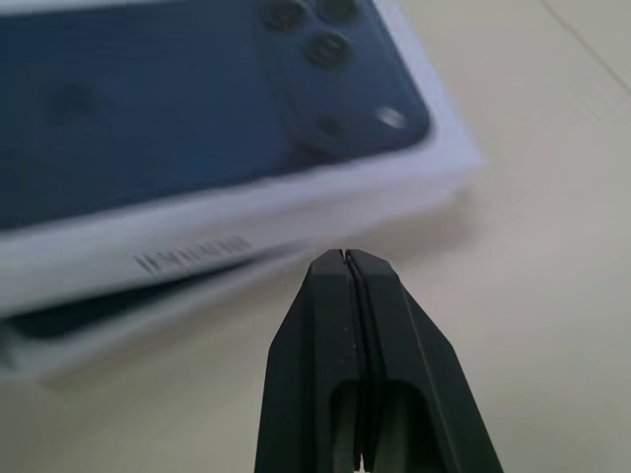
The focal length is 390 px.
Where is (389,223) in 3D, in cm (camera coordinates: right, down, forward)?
(3.1, -0.5, 15.4)

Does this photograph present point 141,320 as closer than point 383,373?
No

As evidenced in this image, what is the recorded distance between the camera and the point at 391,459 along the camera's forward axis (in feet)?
0.206

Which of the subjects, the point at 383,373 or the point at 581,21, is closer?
the point at 383,373

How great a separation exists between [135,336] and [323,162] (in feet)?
0.280

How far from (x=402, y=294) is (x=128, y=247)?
7.9 cm

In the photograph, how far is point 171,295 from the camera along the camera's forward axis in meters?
0.130

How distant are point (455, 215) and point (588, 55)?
141mm

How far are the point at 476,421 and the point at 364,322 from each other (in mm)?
22

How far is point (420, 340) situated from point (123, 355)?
104 millimetres

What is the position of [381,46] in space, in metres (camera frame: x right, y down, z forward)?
(0.027, -0.071, 0.145)

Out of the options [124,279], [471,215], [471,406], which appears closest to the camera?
[471,406]

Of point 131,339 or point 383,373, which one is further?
point 131,339

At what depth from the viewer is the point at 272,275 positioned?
0.455 ft

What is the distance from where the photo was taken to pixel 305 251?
143 mm

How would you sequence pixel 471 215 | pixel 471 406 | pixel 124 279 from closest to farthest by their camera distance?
1. pixel 471 406
2. pixel 124 279
3. pixel 471 215

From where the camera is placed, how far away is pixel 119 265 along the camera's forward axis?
0.113m

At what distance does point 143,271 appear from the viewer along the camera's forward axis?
0.389 feet

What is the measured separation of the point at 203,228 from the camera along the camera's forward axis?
0.114m

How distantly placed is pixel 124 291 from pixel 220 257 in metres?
0.031

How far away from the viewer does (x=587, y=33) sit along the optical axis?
0.220 meters

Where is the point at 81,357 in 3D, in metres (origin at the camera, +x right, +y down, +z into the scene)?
(-0.074, 0.039, 0.125)

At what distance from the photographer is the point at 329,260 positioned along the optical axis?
0.086m
